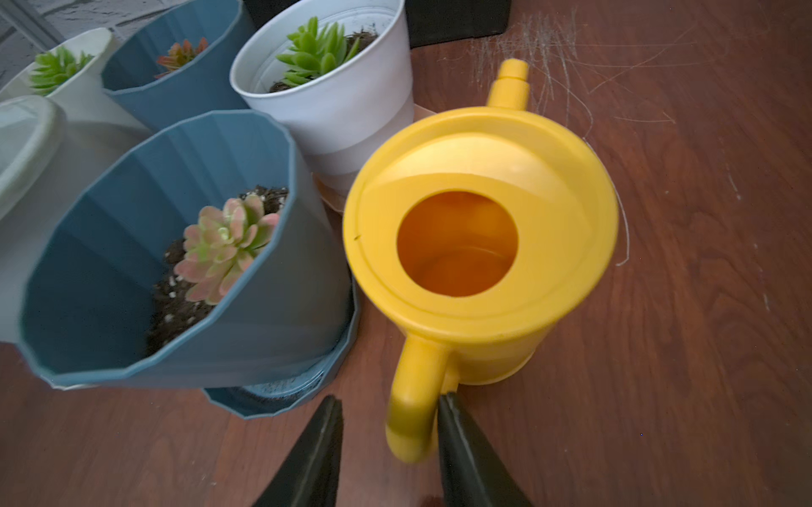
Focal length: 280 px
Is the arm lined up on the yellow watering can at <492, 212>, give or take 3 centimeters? No.
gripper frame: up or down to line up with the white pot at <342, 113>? To aim directly at the white pot at <342, 113>, the end effector must shift, in its own frame, up.
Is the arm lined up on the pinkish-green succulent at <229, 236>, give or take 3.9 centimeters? No.
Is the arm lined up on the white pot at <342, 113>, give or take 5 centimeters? No.
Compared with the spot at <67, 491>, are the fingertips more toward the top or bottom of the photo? The fingertips are nearer the top of the photo than the spot at <67, 491>.
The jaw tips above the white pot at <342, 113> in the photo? No.
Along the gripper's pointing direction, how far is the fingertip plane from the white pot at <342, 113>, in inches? About 5.0 inches.
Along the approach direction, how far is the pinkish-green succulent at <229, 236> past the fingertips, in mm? 76 millimeters along the approach axis.
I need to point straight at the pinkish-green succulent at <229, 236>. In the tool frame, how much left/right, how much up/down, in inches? Shift 3.5 inches to the left and 1.0 inches up.
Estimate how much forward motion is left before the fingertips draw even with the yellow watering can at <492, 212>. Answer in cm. Approx. 4.4 centimeters.
